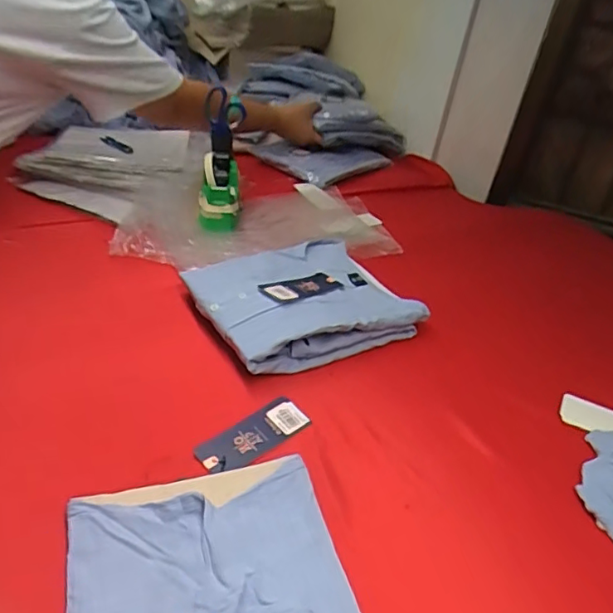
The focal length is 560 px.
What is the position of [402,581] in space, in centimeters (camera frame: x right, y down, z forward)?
(8.4, 23.9, 48.4)

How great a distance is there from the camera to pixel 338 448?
1.830ft

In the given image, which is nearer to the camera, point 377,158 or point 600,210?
point 377,158

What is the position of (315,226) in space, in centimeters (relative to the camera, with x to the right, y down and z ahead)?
(1.6, -14.3, 100.0)

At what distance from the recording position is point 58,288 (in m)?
0.736

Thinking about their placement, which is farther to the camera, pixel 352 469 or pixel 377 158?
pixel 377 158

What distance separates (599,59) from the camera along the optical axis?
51.02 inches

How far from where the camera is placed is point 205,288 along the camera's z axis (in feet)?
2.412

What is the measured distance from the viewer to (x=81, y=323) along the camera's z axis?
0.683 m

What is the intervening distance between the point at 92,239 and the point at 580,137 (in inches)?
48.08

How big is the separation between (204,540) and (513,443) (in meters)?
0.375

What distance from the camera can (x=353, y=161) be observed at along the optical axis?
128.7 cm

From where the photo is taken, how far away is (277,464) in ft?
1.737

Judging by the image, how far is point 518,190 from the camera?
152.1cm

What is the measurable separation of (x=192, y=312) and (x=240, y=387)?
0.500ft

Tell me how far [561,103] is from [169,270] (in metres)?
1.100

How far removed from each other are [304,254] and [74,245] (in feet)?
1.319

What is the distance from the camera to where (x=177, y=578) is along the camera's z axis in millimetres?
416

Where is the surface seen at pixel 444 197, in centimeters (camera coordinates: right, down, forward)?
(31.3, -24.7, 126.1)

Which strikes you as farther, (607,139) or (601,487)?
(607,139)

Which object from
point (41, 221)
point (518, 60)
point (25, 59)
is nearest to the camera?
point (25, 59)

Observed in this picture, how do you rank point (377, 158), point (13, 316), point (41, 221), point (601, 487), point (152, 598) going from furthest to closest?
point (377, 158) > point (41, 221) > point (13, 316) > point (601, 487) > point (152, 598)

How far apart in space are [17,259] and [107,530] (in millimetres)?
519
